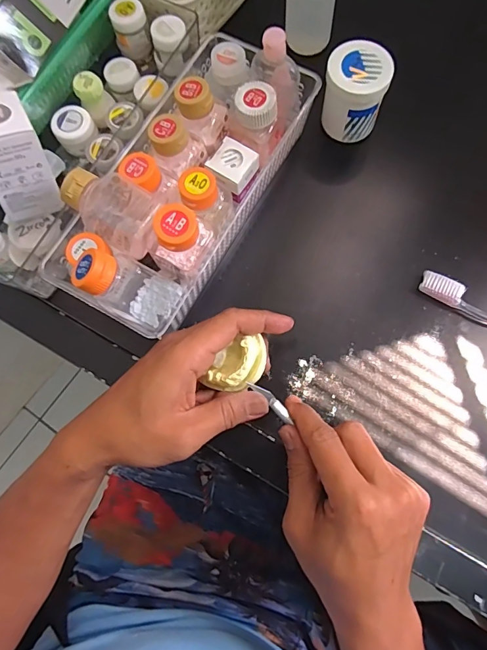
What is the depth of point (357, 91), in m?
0.359
